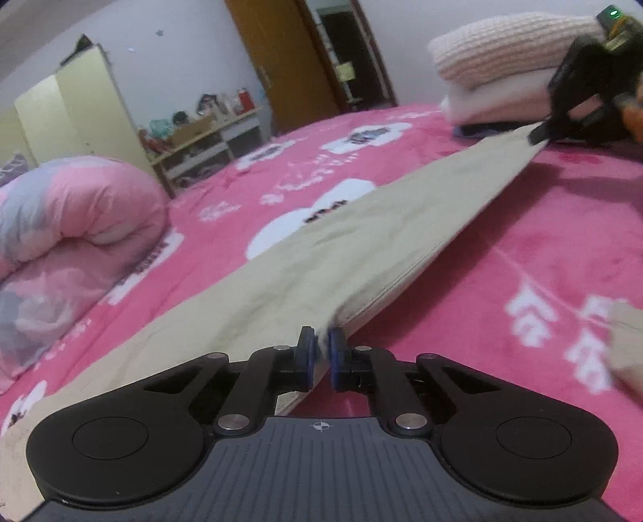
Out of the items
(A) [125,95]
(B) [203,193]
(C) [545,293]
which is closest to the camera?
(C) [545,293]

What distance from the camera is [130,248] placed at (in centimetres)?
51.8

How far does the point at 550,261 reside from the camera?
0.176 metres

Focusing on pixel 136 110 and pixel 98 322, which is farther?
pixel 136 110

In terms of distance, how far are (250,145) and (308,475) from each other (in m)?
2.167

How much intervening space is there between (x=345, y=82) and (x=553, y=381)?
3.194m

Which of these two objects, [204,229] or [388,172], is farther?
[204,229]

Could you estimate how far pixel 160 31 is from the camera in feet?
5.137

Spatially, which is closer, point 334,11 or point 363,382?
point 363,382

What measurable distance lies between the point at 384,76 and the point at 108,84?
187.3 centimetres

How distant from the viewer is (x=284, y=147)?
3.071ft

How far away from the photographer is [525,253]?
19.5cm

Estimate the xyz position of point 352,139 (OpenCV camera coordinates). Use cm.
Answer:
(7.4, -30.3, 68.3)

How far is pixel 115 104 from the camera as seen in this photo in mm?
1387

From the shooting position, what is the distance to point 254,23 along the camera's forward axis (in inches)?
65.58

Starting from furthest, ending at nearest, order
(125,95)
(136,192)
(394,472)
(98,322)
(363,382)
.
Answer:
(125,95), (136,192), (98,322), (363,382), (394,472)

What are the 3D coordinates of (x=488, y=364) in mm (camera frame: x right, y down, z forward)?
(93, 56, 144)

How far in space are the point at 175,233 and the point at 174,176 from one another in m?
1.433

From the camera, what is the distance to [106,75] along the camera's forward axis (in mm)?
1272

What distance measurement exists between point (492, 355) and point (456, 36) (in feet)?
1.508

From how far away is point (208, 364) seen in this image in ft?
0.295

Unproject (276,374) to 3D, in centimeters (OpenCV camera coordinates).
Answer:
(-1.5, 3.7, 9.6)

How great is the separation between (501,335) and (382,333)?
79mm
